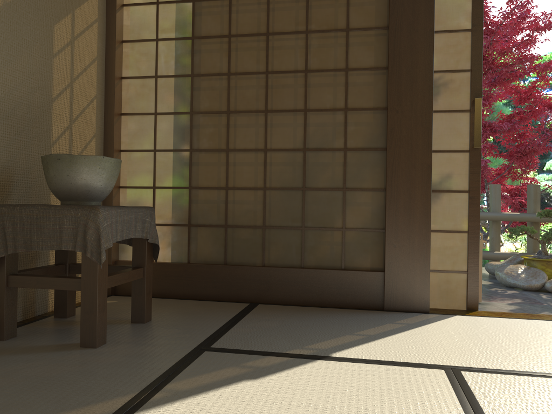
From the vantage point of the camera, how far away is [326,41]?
9.92 ft

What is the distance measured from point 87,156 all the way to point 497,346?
6.59 feet

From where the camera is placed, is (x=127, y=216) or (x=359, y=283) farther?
(x=359, y=283)

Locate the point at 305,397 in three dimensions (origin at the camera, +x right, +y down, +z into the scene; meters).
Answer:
(0.09, 0.60, 1.51)

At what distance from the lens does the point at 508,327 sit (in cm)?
248

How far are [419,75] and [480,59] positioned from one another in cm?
45

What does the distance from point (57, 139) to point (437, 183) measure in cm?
229

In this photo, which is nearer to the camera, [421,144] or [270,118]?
[421,144]

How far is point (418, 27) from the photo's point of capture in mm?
2826

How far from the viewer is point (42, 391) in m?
1.52

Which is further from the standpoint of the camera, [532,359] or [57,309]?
[57,309]

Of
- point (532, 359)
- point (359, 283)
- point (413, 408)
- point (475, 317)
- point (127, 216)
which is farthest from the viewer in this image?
point (359, 283)

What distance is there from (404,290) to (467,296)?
45 centimetres

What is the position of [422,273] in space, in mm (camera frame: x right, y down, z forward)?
(865, 392, 2815)

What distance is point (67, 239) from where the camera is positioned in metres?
2.00

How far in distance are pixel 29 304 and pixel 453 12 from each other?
9.85 feet

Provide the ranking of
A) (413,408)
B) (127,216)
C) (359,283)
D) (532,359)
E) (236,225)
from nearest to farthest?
(413,408), (532,359), (127,216), (359,283), (236,225)

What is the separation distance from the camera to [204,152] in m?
3.17

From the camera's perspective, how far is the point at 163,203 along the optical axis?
322 centimetres

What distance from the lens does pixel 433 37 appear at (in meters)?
2.81

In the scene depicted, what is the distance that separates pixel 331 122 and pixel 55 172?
1.64 metres

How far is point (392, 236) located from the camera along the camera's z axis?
112 inches

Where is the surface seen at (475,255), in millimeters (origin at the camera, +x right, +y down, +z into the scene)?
(1229, 300, 2941)
